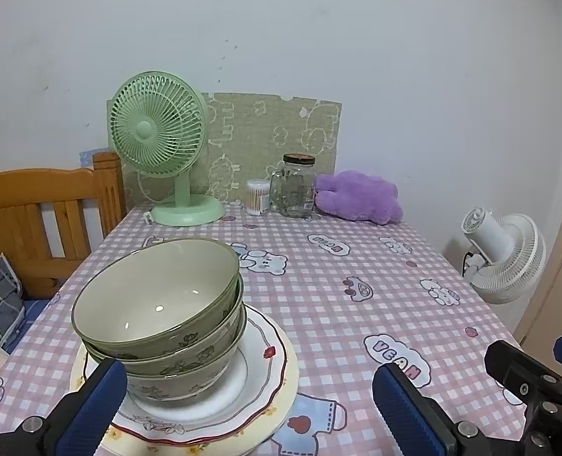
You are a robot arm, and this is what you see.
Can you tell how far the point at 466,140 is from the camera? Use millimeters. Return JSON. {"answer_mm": 766}
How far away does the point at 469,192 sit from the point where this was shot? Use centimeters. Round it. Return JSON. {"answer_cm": 83}
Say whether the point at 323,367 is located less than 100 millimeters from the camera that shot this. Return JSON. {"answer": false}
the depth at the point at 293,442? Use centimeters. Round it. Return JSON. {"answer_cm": 21}
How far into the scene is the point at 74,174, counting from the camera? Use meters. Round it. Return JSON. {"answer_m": 0.66}
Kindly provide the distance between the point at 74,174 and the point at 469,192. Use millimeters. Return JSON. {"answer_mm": 1153}
